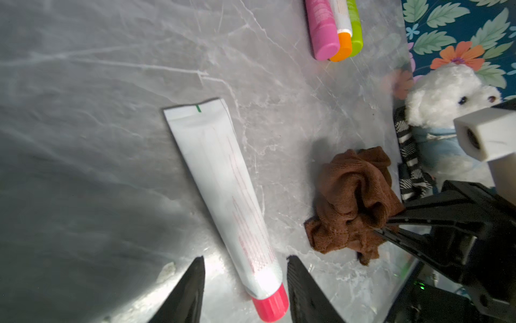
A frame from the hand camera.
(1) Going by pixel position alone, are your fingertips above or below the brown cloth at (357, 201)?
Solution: The fingertips appear below the brown cloth at (357, 201) in the picture.
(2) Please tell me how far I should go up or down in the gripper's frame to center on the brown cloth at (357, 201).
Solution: Shift 2.8 cm down.
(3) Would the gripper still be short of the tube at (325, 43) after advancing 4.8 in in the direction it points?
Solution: Yes
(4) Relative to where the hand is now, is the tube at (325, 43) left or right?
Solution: Should be right.
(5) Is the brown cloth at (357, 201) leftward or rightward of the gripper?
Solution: Right for the brown cloth at (357, 201).
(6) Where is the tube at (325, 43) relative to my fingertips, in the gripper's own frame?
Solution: Go 8.7 cm right, 10.9 cm up and 18.3 cm forward.
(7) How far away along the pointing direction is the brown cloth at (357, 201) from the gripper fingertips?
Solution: 8.5 cm along the approach axis.
